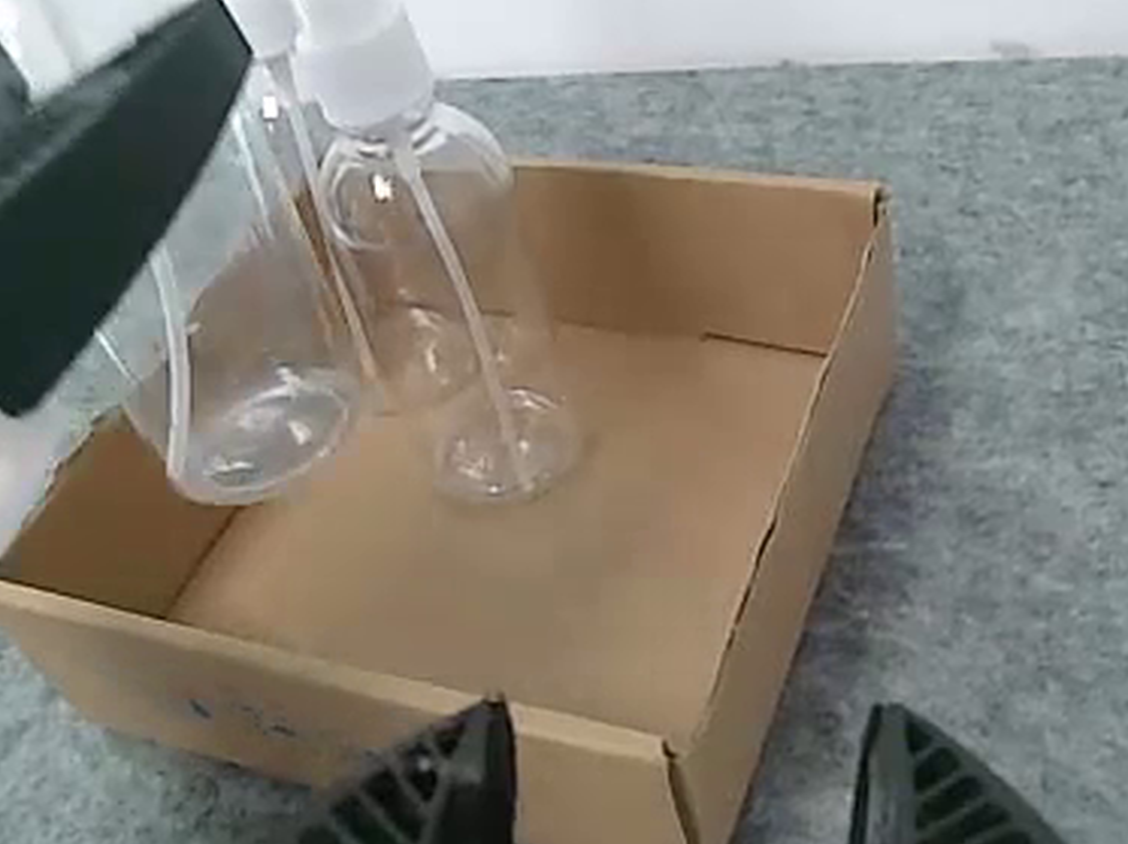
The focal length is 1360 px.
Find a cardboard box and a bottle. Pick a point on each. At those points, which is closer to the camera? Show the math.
Cardboard box: pixel (700, 316), depth ≈ 37.6 cm
Bottle: pixel (415, 179), depth ≈ 28.9 cm
Comparison: 28.9 < 37.6
Closer to the camera: bottle
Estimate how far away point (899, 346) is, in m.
0.37
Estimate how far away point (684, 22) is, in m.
0.47
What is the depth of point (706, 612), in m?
0.32
